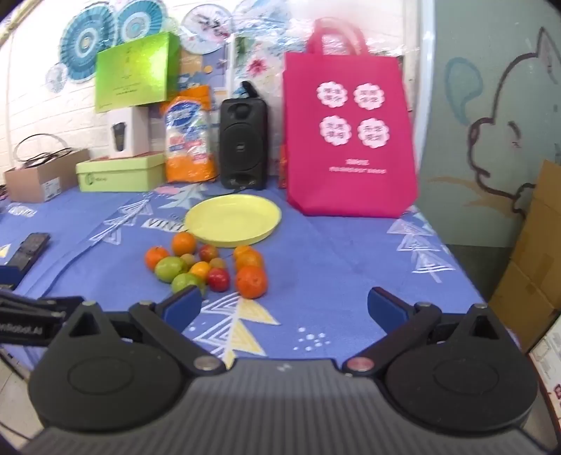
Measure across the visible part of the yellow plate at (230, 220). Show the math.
Actual span ≈ 18.5 cm
Opposite edges: (184, 224), (280, 217)
Apparent span = √((280 − 184)² + (224 − 217)²) = 96 px
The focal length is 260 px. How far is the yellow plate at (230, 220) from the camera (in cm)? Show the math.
Depth = focal length × actual span ÷ apparent span = 260 × 18.5 ÷ 96 = 50.1 cm
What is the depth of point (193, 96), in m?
0.652
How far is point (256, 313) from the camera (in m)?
0.298
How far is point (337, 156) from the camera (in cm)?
54.5
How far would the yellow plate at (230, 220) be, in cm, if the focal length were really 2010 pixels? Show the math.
Depth = focal length × actual span ÷ apparent span = 2010 × 18.5 ÷ 96 = 387.3 cm
